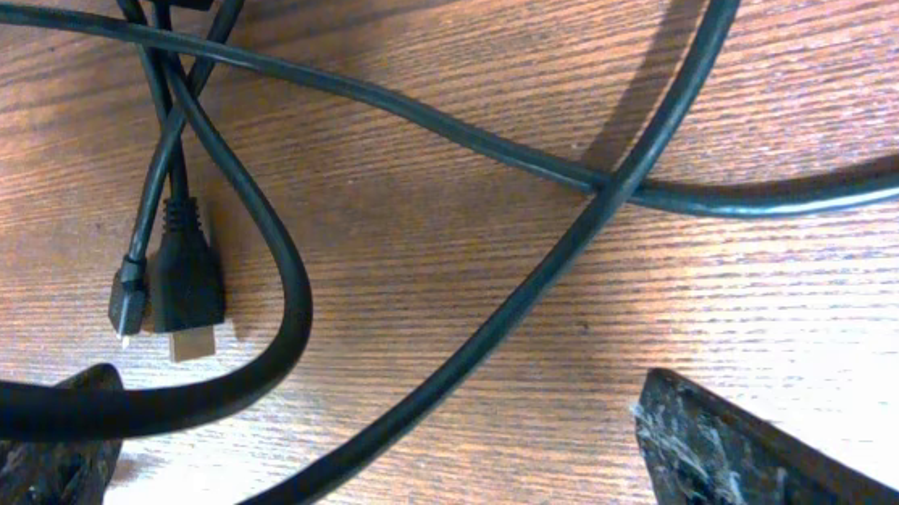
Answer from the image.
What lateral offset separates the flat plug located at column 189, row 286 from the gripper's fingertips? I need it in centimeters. 6.1 to the left
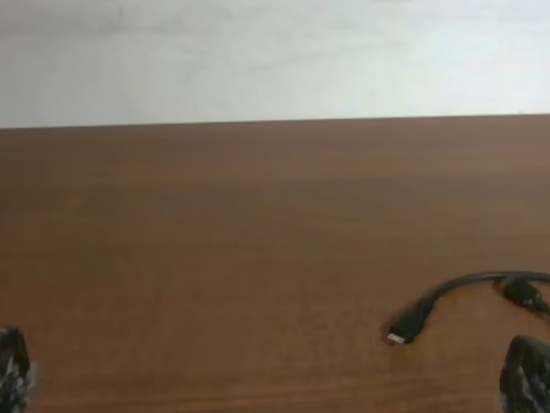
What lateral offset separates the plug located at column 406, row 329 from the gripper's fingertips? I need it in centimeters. 8.6 to the right
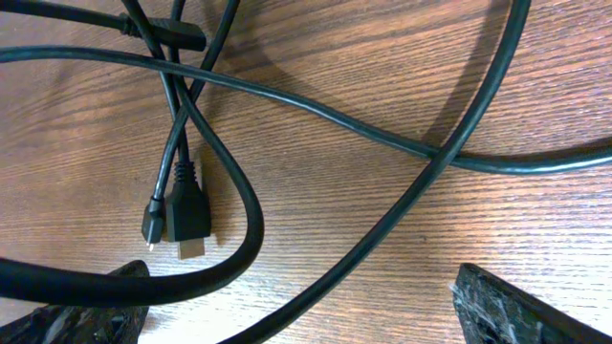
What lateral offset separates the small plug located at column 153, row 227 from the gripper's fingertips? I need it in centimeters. 8.7 to the left
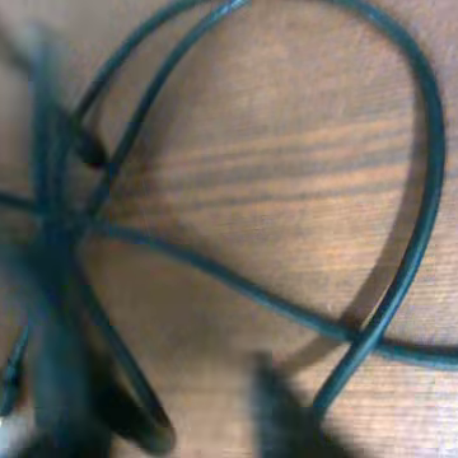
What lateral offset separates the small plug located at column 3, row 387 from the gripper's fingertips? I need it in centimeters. 8.7 to the left
